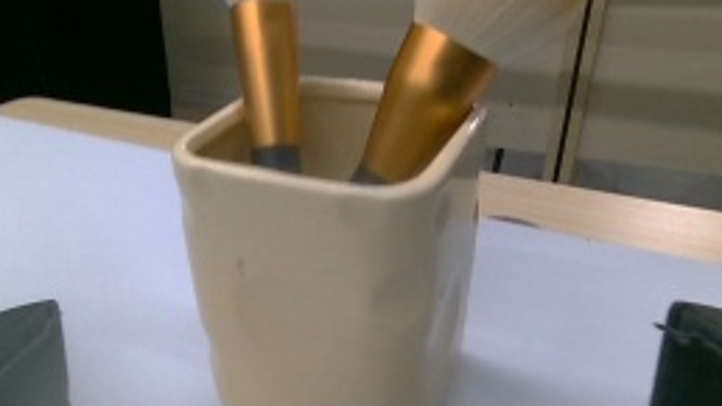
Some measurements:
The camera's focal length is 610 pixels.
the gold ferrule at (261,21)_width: 18 mm
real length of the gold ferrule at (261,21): 44 mm
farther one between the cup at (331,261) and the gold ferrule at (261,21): The gold ferrule
